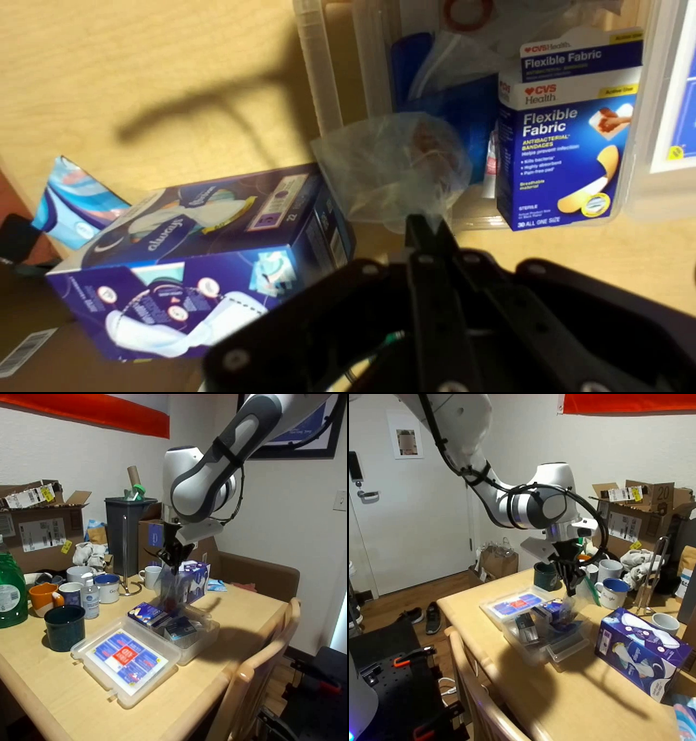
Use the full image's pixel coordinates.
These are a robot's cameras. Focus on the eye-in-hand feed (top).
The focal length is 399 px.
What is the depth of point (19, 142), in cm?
40.3
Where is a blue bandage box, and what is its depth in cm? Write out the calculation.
Location: (565, 147)
Opposite edges: (567, 225), (571, 30)
Apparent size = sqrt((571 - 567)**2 + (225 - 30)**2) = 195 px
Real size ~ 13.3 cm
Distance = focal length * real size / apparent size = 399 * 13.3 / 195 = 27.2 cm
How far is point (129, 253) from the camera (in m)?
0.29
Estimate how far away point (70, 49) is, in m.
0.34
